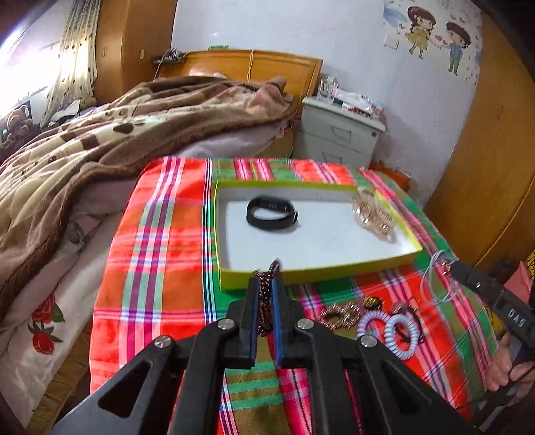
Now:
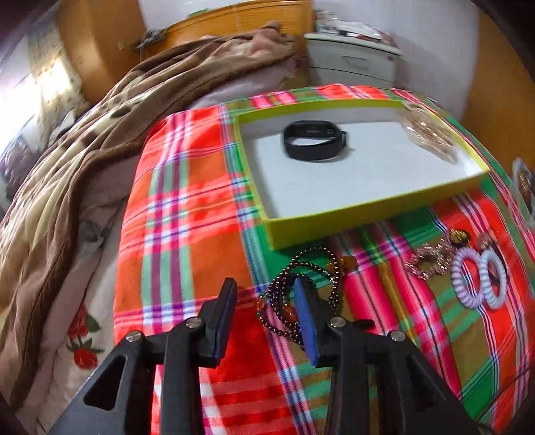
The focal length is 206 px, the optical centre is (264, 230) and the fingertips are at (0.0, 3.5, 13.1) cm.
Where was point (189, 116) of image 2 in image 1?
[181, 164]
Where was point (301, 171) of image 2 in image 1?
[255, 236]
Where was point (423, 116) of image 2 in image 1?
[370, 203]
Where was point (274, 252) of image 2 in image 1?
[222, 292]
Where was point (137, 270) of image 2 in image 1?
[121, 281]
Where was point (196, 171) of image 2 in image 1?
[178, 217]
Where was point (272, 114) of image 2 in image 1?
[245, 185]
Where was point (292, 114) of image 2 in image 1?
[260, 188]
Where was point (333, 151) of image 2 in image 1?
[284, 225]
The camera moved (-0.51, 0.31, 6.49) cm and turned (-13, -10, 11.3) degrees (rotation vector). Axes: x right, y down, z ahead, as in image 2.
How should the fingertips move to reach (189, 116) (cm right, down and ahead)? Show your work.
Match in image 1: (181, 164)
Lens distortion: too large to triangulate
Depth by eye ≈ 25.9 cm
Right of the camera ≈ -11.3 cm
Down from the camera ≈ -16.9 cm
Offset = (right, down, depth) - fingertips = (-11.3, -16.9, 25.9) - (0.0, 3.5, 13.1) = (-11.3, -20.4, 12.8) cm
If I closed now, would that point be between the fingertips? no
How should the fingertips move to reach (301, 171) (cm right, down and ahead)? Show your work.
Match in image 1: (255, 236)
Lens distortion: too large to triangulate
Depth by eye ≈ 17.7 cm
Right of the camera ≈ 3.3 cm
Down from the camera ≈ -5.2 cm
Offset = (right, down, depth) - fingertips = (3.3, -5.2, 17.7) - (0.0, 3.5, 13.1) = (3.3, -8.7, 4.6) cm
If I closed now, would that point be between the fingertips? no
